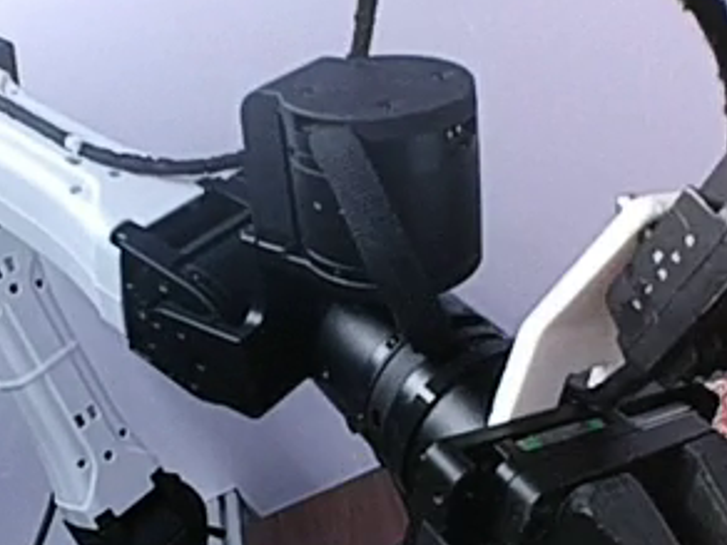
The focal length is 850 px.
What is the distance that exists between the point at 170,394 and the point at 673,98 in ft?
1.841

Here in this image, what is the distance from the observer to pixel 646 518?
17.7 cm

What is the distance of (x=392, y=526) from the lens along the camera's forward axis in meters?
0.646

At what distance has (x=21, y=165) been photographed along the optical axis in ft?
1.154

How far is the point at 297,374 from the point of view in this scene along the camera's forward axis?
30.0 centimetres

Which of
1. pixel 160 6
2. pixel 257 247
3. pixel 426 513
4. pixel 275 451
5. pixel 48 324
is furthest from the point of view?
pixel 275 451

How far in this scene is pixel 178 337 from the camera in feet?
0.974

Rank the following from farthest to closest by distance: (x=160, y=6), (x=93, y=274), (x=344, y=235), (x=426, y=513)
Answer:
1. (x=160, y=6)
2. (x=93, y=274)
3. (x=344, y=235)
4. (x=426, y=513)

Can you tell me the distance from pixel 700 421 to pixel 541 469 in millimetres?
55

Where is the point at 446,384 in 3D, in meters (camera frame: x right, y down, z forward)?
(0.024, 0.032, 0.240)

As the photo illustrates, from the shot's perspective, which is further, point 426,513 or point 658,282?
point 426,513

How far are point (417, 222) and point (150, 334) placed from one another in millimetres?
125

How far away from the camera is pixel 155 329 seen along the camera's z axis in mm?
305

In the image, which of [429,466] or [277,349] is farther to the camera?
[277,349]

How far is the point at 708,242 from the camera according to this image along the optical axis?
158 mm

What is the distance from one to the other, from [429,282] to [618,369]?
0.063 m

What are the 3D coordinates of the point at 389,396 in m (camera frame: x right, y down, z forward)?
(0.008, 0.037, 0.251)

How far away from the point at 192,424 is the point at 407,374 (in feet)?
1.781

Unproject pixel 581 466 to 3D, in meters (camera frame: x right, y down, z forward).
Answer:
(0.051, 0.044, 0.188)

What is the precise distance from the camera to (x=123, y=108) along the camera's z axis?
0.687 m

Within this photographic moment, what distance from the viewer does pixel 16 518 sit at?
743 mm

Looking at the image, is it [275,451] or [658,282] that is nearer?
[658,282]

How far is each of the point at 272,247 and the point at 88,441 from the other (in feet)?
0.927
